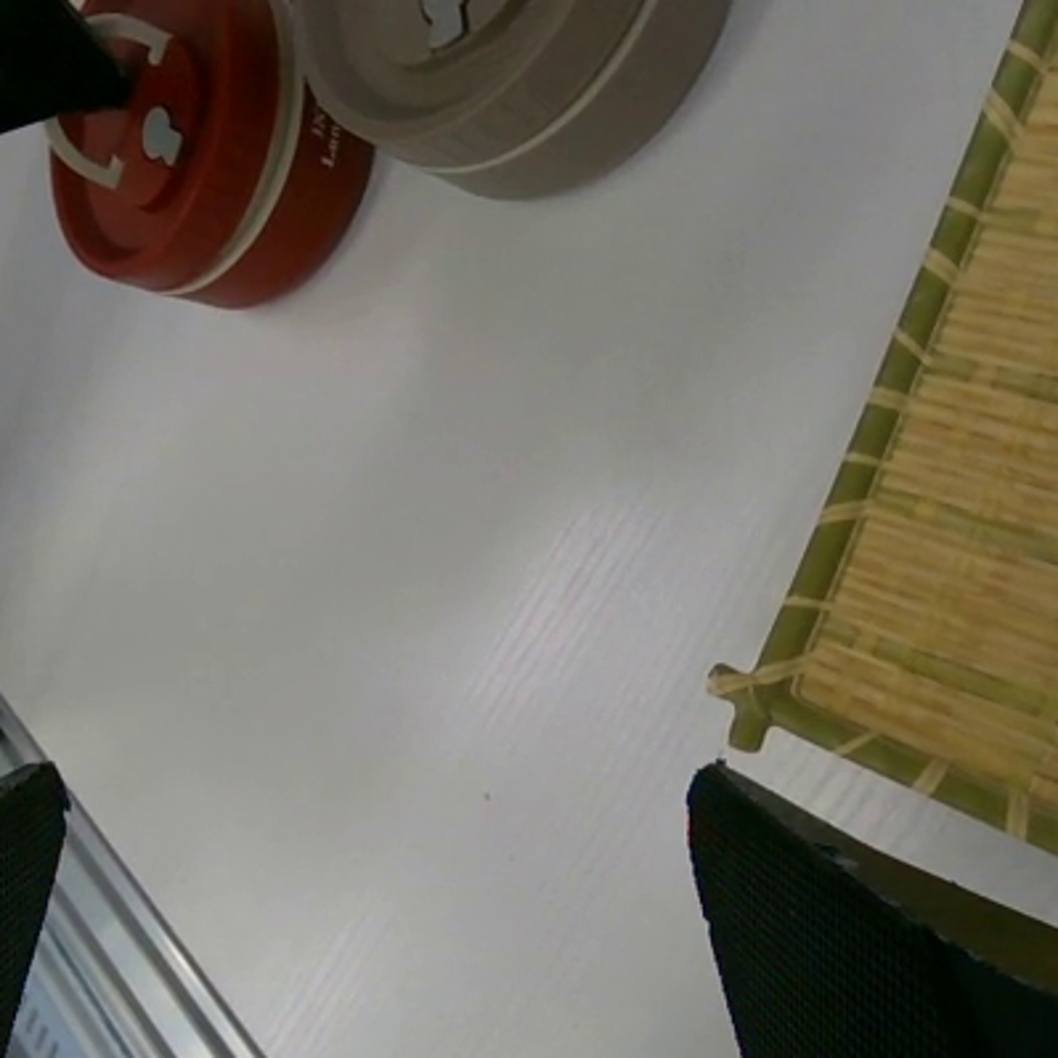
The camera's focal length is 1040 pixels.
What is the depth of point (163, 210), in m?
0.353
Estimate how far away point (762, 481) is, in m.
0.284
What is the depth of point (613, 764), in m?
0.315
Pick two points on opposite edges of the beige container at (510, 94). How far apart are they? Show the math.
Physical span ≈ 10.4 cm
Opposite edges: (319, 96), (682, 96)
Apparent span = 682 - 319 = 363 px
